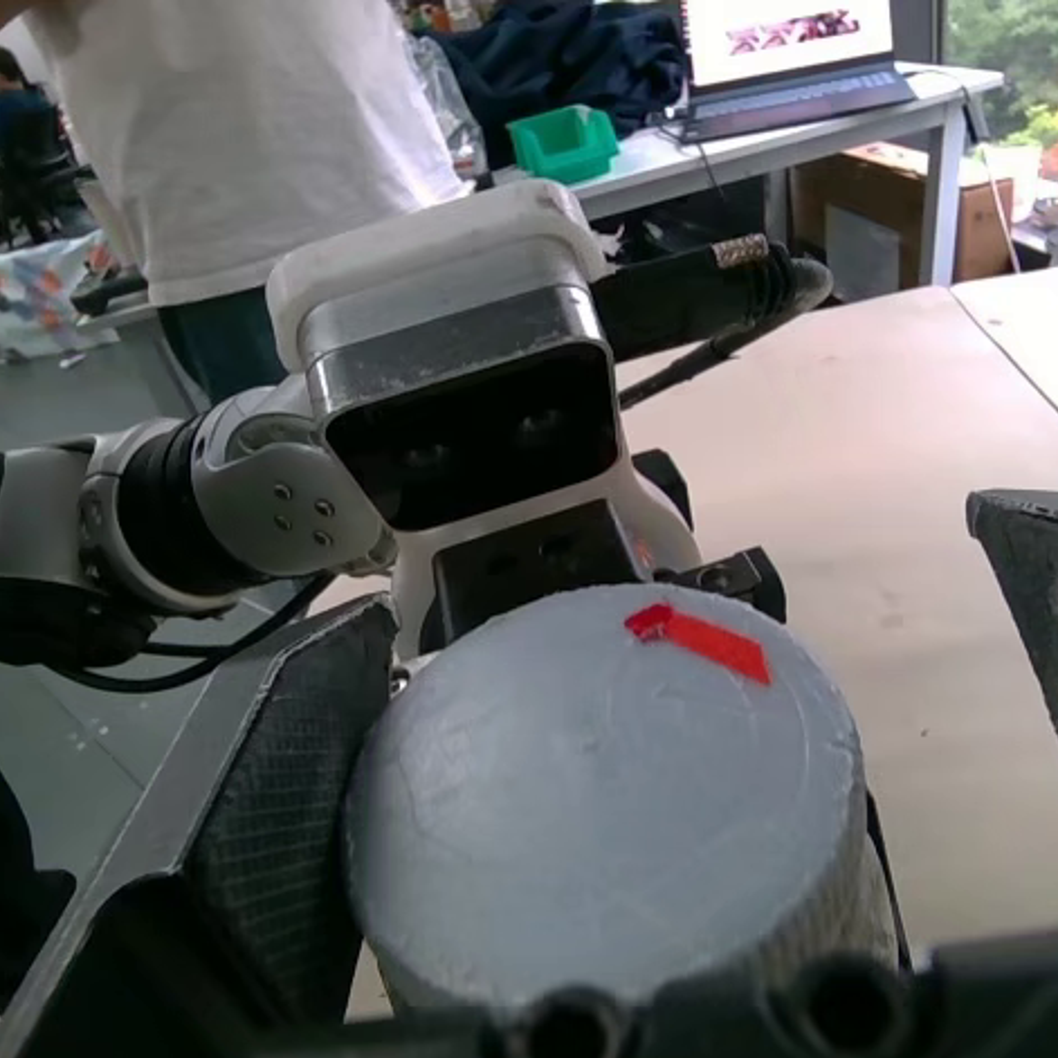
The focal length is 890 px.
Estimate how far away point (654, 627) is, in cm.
9.0
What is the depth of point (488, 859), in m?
0.07
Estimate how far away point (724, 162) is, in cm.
113.8
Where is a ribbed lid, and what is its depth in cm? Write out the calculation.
Position in the image: (605, 785)
Edges: (348, 827), (860, 762)
Apparent size = √((860 − 348)² + (827 − 762)²) = 516 px
True size ≈ 4.6 cm
Depth = focal length × true size / apparent size = 890 × 4.6 / 516 = 7.9 cm
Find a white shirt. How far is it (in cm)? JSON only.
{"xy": [236, 115], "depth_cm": 90.7}
